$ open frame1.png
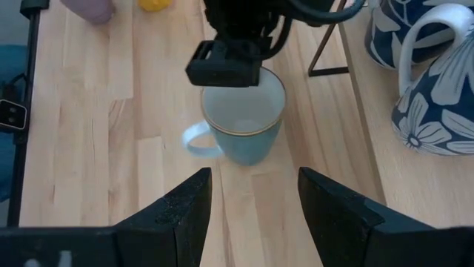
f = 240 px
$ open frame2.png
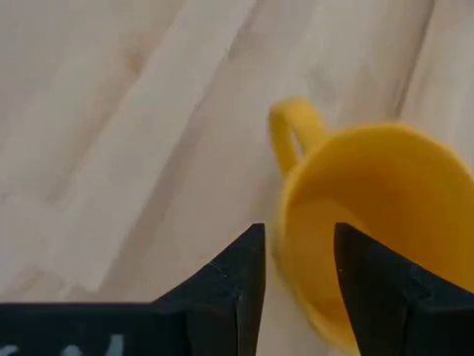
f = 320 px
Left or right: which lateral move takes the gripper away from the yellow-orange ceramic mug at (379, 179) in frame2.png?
left
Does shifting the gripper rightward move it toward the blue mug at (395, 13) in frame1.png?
yes
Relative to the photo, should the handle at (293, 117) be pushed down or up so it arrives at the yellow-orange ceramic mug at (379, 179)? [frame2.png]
down
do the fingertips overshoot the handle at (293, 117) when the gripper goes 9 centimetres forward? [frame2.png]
yes
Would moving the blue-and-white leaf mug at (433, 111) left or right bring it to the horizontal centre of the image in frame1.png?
left
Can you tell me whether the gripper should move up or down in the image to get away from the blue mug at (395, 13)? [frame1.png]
down
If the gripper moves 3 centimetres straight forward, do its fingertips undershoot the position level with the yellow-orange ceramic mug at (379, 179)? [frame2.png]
yes
